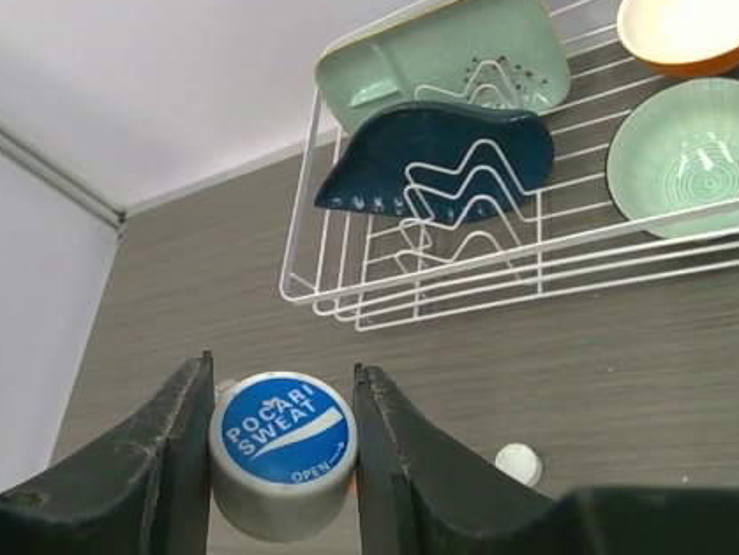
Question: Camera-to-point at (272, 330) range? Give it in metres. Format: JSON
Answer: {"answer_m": 0.727}

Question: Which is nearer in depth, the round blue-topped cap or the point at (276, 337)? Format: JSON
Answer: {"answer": "round blue-topped cap"}

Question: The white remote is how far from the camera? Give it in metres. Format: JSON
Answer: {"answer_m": null}

